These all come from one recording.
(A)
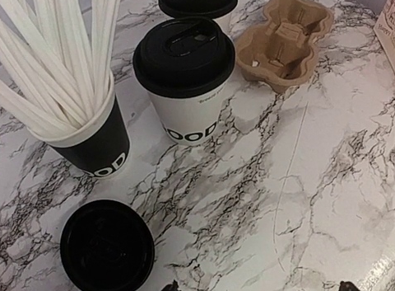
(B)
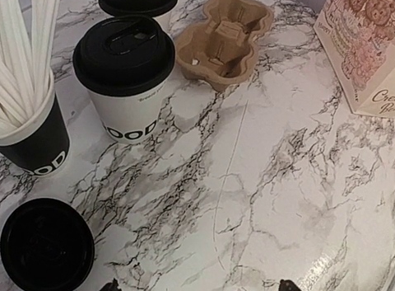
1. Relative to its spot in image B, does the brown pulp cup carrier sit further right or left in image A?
right
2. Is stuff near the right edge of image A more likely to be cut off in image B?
no
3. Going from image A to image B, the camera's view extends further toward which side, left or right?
right
